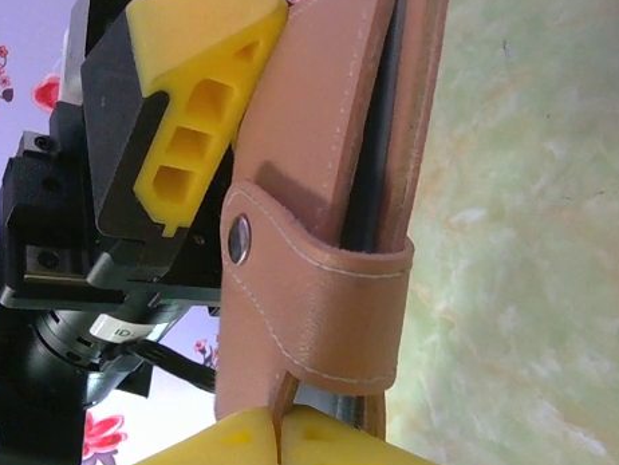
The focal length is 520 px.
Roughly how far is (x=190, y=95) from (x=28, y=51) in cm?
53.6

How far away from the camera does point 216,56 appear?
0.098 metres

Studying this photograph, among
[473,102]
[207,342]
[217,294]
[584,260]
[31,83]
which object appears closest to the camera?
[217,294]

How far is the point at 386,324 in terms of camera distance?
0.077 meters

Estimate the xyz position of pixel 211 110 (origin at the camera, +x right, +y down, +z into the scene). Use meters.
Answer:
(-0.021, -0.026, 0.108)

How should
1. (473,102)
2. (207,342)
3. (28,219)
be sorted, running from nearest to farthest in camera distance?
(28,219), (473,102), (207,342)

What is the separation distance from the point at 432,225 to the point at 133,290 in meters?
0.218

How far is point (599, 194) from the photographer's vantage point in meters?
0.221

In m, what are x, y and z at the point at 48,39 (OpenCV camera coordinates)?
(-0.280, -0.208, 0.536)

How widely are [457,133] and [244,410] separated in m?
0.258

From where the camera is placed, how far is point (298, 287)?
0.077 metres

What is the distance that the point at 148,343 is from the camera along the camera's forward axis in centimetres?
19.0

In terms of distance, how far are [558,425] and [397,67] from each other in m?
0.211

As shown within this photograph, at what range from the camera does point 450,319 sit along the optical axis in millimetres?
306

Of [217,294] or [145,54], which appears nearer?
[145,54]

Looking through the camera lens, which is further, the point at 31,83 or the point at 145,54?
the point at 31,83

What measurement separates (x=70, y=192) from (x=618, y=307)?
203 millimetres

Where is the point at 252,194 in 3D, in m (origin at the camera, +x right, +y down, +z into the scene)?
(-0.010, -0.006, 0.088)

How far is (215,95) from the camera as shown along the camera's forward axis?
10.6cm

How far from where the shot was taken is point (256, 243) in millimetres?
87

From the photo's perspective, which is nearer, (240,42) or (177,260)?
(240,42)

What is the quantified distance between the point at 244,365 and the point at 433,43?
61mm

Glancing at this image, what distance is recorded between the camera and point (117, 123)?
0.112 m
